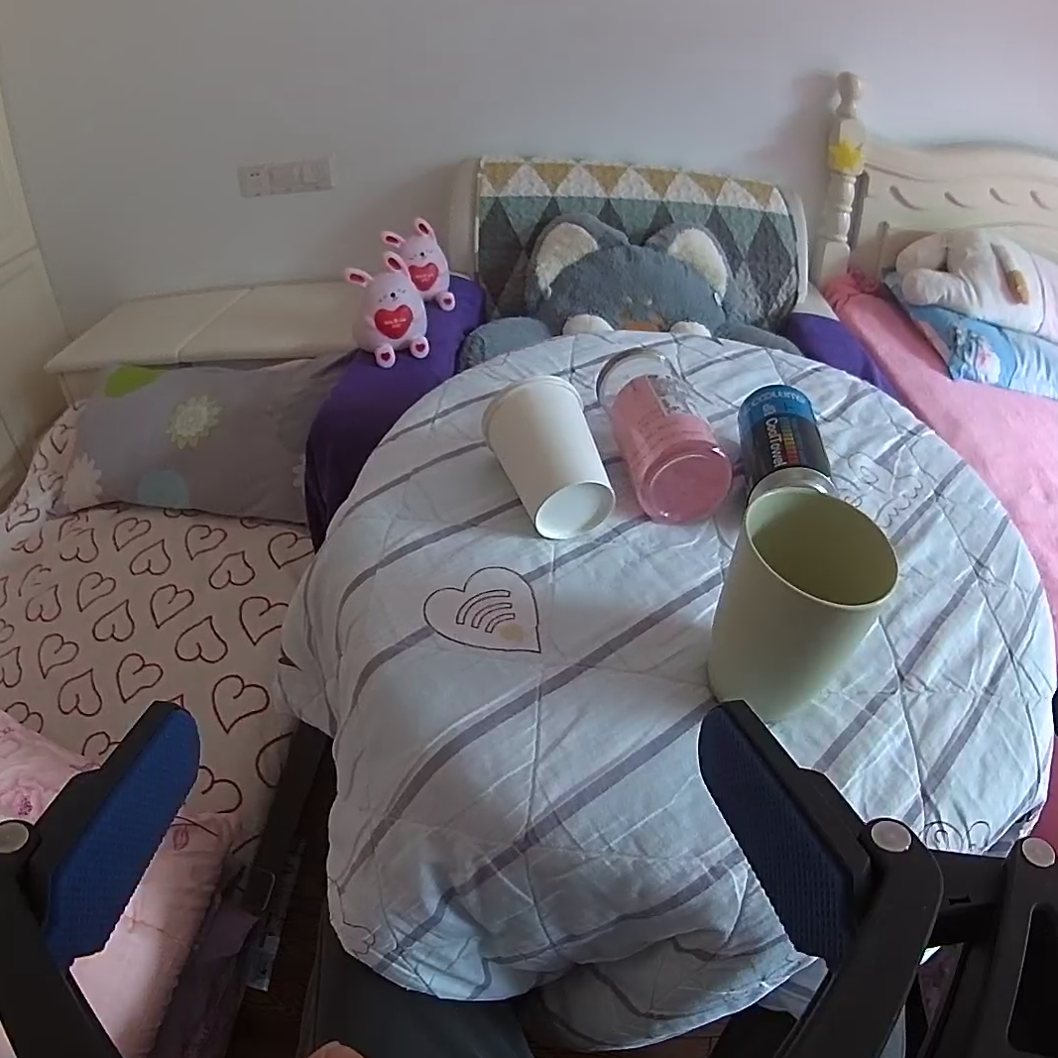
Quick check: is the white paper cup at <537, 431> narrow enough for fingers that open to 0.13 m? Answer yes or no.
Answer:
Yes
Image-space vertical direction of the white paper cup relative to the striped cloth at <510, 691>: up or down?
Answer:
up
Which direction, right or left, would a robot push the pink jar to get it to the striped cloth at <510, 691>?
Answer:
left
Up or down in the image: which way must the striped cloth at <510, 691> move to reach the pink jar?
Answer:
up
